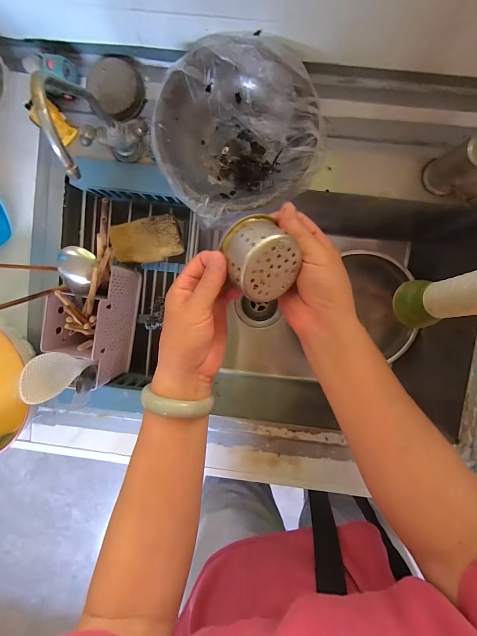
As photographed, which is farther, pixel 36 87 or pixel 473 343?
pixel 473 343

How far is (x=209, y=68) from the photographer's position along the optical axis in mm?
373

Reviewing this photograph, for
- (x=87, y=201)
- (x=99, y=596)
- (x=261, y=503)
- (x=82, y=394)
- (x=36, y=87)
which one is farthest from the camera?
(x=261, y=503)

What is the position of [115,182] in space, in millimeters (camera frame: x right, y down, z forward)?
(-186, -204, 449)

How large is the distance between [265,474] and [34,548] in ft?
4.474

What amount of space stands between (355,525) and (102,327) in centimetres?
43.4

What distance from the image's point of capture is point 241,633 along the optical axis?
234mm

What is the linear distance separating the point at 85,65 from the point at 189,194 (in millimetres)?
267

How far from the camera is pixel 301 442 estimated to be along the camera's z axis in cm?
46.0

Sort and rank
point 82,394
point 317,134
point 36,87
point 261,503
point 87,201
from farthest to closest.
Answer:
point 261,503, point 87,201, point 82,394, point 317,134, point 36,87

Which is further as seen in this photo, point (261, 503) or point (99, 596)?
point (261, 503)

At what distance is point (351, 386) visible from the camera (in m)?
0.276

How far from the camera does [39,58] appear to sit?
0.390 metres

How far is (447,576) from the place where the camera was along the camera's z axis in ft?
0.824

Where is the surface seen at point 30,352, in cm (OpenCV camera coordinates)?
(-29.3, 4.9, 41.9)

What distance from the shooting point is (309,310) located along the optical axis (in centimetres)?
27.5

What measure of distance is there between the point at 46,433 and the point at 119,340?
192 mm

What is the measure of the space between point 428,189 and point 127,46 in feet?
1.474

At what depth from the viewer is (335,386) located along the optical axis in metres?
0.286

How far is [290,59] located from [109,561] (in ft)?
1.806

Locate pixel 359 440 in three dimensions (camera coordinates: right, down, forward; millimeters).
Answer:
(116, 118, 285)

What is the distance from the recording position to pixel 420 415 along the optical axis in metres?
0.274

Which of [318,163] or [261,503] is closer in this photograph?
[318,163]
